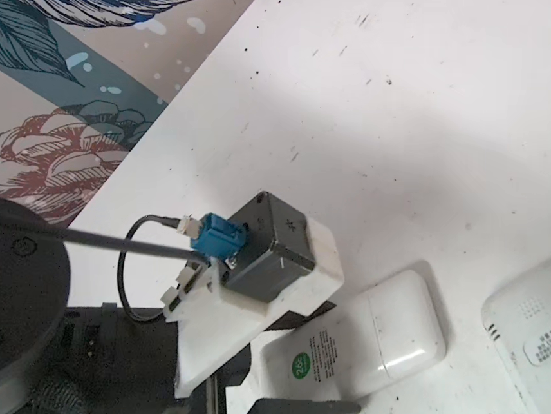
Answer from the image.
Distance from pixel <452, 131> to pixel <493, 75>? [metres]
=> 0.051 m
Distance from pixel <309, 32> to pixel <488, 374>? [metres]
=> 0.387 m
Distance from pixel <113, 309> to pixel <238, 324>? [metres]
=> 0.078 m
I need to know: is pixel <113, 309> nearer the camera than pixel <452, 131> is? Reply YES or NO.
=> YES
